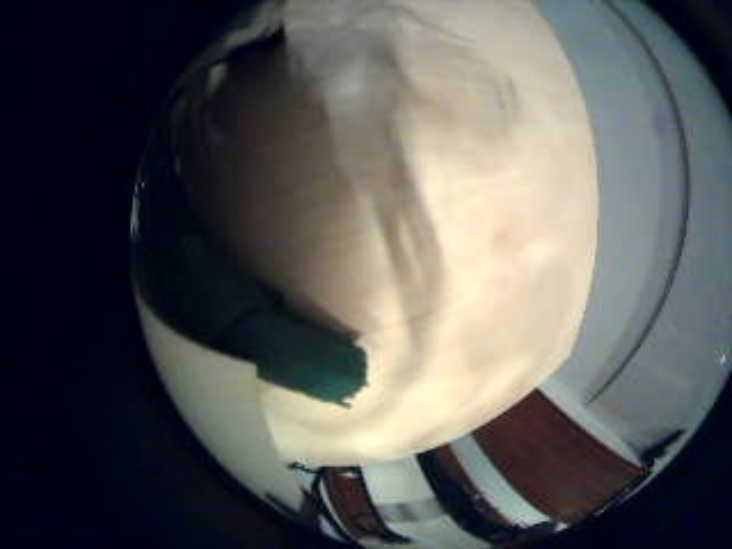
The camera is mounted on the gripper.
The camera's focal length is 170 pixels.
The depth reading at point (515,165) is 76 millimetres.
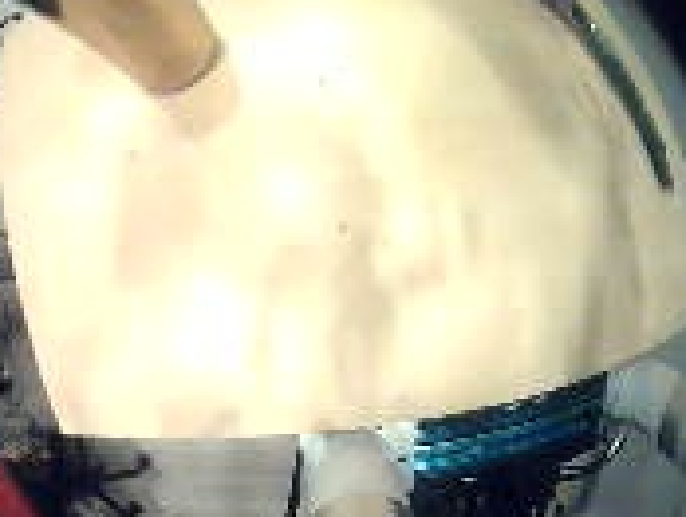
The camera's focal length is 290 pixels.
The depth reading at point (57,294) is 235 millimetres.
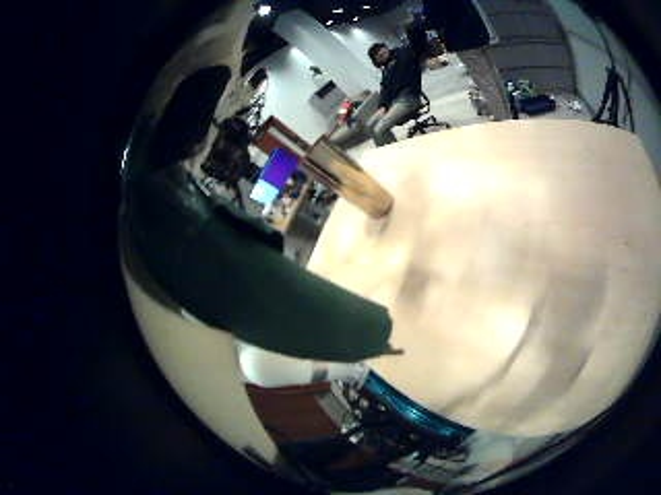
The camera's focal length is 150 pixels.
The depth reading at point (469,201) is 301 millimetres.
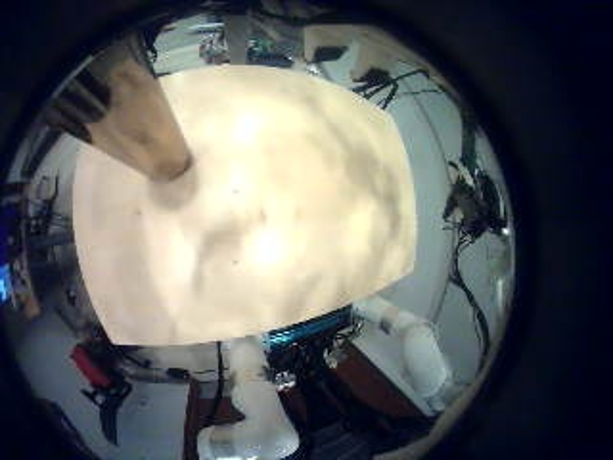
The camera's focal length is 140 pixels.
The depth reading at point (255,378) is 224 millimetres.
